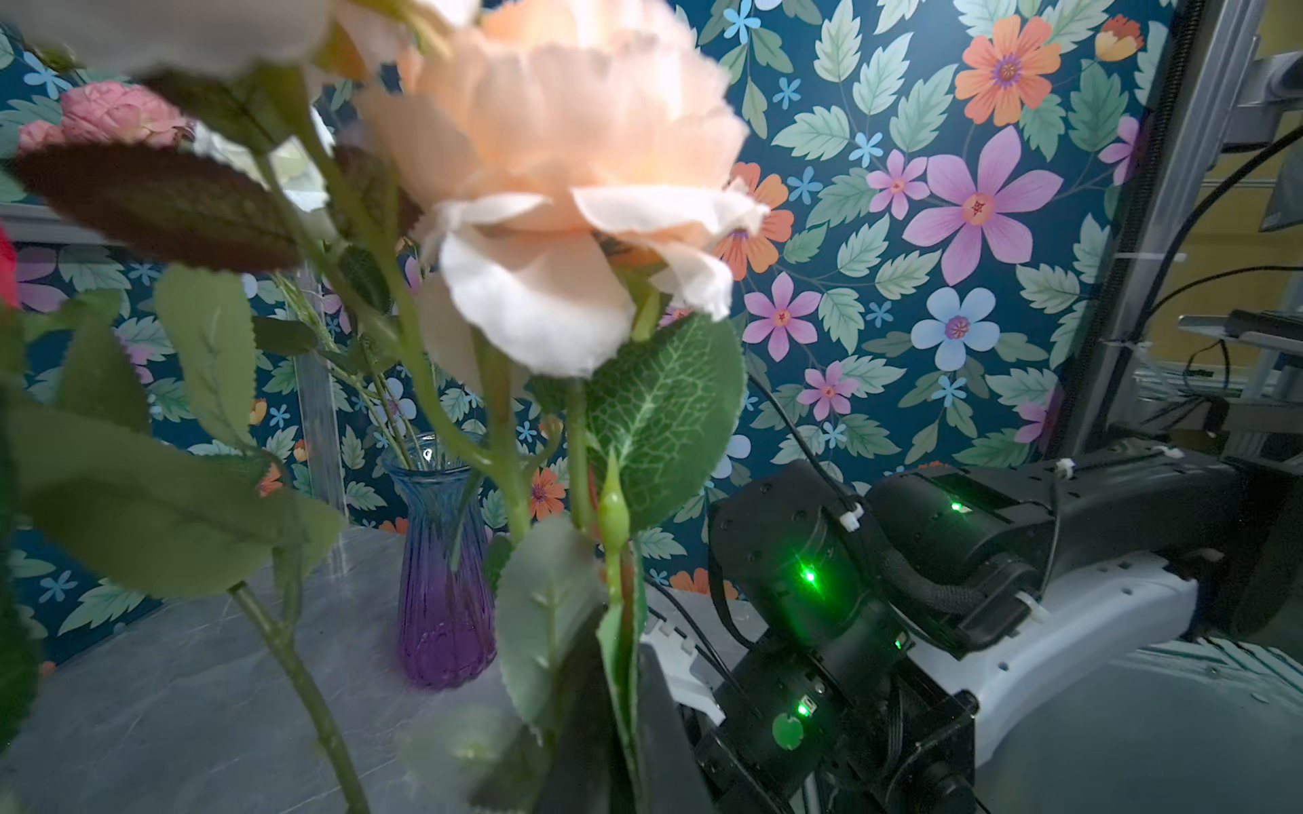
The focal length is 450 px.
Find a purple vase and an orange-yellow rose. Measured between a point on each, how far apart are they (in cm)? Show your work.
Purple vase: at (445, 603), depth ~ 43.9 cm
Orange-yellow rose: at (558, 137), depth ~ 6.3 cm
Offset across the image ~ 26.5 cm
Depth offset = 43.9 - 6.3 = 37.6 cm
Straight-line distance = sqrt(offset across the image**2 + depth offset**2) = sqrt(26.5**2 + 37.6**2) = 46.0 cm
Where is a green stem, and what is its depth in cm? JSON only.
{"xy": [577, 433], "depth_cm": 8.7}
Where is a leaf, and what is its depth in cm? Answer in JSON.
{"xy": [920, 111], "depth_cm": 47.4}
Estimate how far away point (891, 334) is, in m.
0.537
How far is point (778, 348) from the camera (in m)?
0.571
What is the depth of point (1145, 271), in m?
0.438
